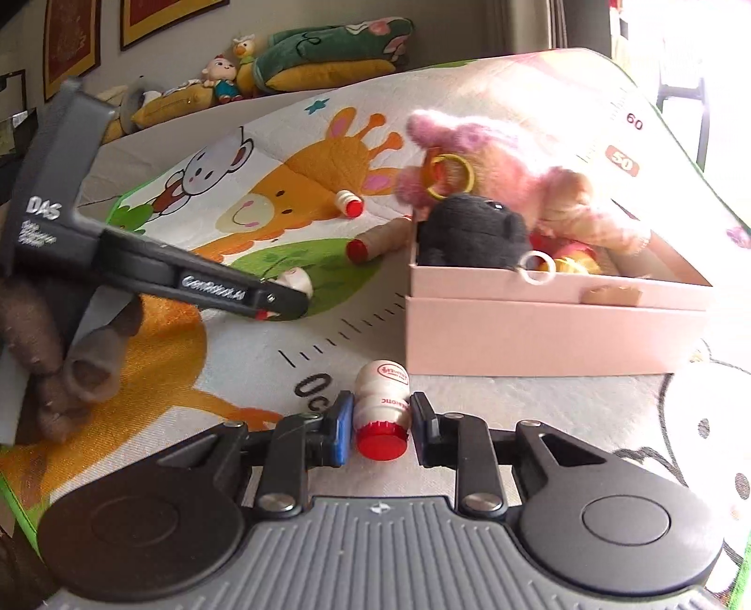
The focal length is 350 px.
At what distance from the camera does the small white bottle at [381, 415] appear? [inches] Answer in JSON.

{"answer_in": 4.8}

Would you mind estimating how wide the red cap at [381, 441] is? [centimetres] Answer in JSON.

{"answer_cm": 1.8}

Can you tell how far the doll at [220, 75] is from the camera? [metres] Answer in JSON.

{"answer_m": 1.041}

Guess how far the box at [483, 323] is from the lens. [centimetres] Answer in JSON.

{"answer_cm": 17.2}

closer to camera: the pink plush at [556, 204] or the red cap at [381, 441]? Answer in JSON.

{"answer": "red cap"}

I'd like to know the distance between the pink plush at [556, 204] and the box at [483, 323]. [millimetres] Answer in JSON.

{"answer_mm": 94}

